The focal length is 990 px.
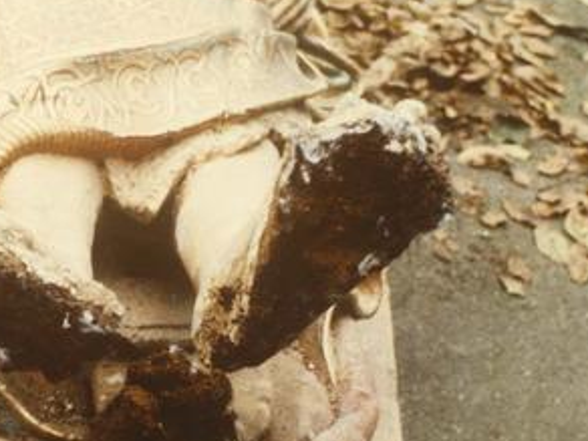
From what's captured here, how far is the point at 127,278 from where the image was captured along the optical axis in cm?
263

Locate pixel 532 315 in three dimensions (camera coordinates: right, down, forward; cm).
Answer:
(83, 34, 374)

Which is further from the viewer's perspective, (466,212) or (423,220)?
(466,212)

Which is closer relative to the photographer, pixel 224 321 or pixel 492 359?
pixel 224 321

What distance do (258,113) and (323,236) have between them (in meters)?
1.02

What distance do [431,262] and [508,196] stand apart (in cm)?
52

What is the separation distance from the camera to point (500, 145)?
4322mm

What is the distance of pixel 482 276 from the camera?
12.5 ft

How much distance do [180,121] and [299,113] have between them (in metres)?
0.40

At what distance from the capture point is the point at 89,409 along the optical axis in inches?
83.4

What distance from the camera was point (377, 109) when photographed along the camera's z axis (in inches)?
68.6

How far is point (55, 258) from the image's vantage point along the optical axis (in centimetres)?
192

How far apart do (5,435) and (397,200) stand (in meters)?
0.99

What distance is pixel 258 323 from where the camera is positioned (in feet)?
6.09

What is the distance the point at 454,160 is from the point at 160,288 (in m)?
1.90

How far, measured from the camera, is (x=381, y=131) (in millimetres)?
1707

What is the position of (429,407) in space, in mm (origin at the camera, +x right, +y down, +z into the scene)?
(431, 612, 3373)

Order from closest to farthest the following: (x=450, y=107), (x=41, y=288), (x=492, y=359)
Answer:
(x=41, y=288)
(x=492, y=359)
(x=450, y=107)

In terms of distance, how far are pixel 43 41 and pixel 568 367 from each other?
212cm

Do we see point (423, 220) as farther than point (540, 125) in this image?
No

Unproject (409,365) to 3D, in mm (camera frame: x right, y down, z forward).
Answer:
(380, 491, 3487)

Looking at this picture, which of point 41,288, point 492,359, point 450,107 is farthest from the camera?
point 450,107

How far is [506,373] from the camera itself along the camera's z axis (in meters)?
3.54
